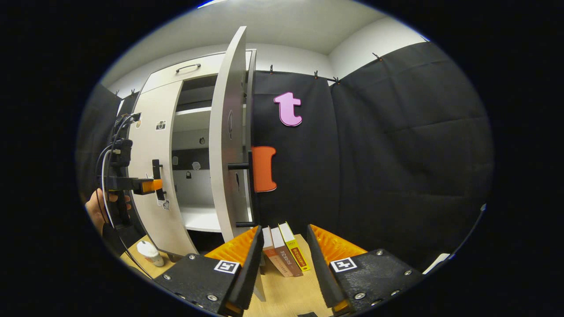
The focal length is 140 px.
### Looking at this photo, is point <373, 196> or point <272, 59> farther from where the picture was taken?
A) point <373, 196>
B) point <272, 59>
B) point <272, 59>

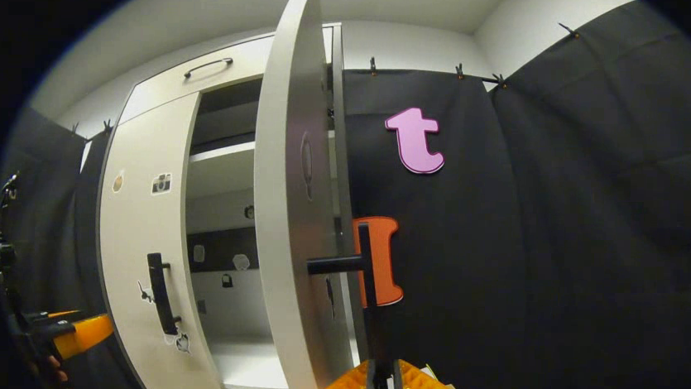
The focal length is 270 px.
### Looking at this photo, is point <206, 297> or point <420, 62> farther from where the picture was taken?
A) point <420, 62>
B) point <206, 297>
A) point <420, 62>

